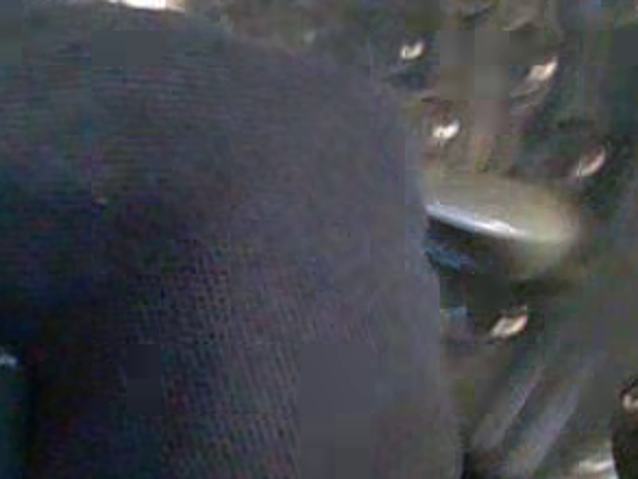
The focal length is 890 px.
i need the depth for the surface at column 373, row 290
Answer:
91 mm
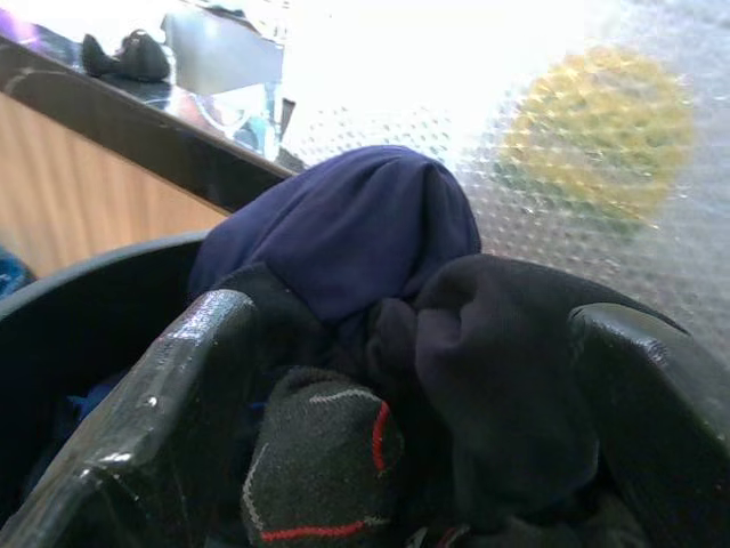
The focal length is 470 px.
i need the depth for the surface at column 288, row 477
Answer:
138 mm
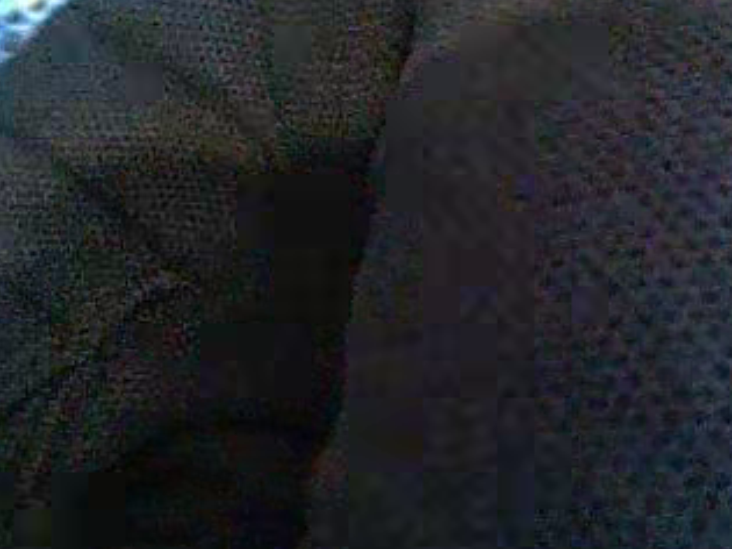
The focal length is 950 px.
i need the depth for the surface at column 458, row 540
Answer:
55 mm
